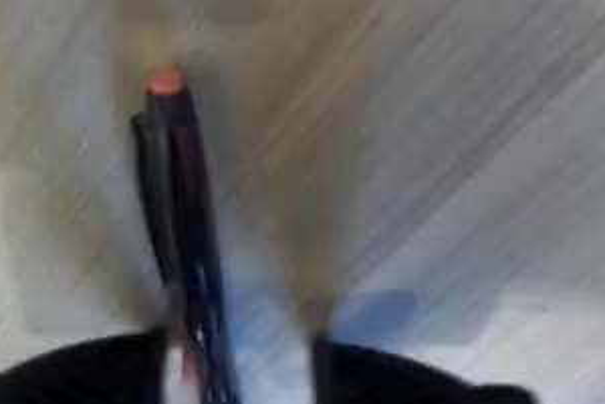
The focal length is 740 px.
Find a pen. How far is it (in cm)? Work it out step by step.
Location: (190, 267)
Edges: (167, 290), (223, 281)
Size in the image = √((223 − 167)² + (290 − 281)²) = 57 px
Actual size ≈ 1.5 cm
Distance from the camera = focal length × actual size / size in the image = 740 × 1.5 / 57 = 19.5 cm
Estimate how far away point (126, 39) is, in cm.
15.4
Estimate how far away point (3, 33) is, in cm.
15.3
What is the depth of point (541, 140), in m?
0.168
